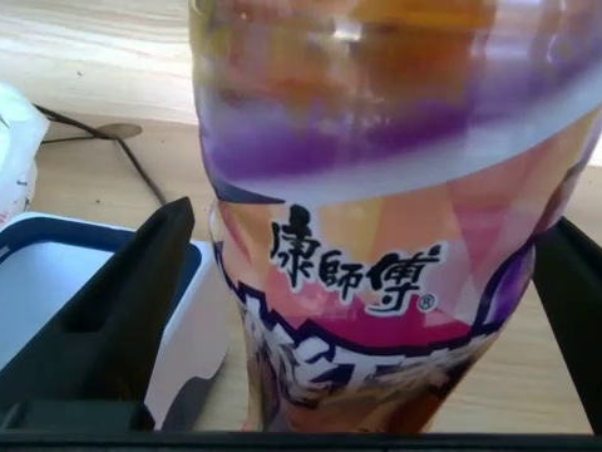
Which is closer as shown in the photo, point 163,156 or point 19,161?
point 19,161

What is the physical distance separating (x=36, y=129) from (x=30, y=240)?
14.7cm

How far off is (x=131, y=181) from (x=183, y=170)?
4.6cm

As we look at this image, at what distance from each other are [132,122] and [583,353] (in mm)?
482

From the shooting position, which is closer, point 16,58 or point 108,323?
point 108,323

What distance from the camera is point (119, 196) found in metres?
0.35

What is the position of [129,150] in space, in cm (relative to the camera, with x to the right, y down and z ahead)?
(-16.8, -7.4, 41.8)

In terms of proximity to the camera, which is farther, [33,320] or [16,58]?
[16,58]

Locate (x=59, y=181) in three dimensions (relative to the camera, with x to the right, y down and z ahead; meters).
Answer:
(-0.207, -0.038, 0.368)

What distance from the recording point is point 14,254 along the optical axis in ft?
0.58

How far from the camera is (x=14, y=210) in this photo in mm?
266

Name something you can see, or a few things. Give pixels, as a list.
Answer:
- bottle (401, 251)

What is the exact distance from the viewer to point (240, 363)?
0.700ft

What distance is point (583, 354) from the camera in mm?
88

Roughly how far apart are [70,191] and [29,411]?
334 mm

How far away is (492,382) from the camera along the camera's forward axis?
0.21 metres

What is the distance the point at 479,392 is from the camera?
207 mm

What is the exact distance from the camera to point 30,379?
0.07 meters
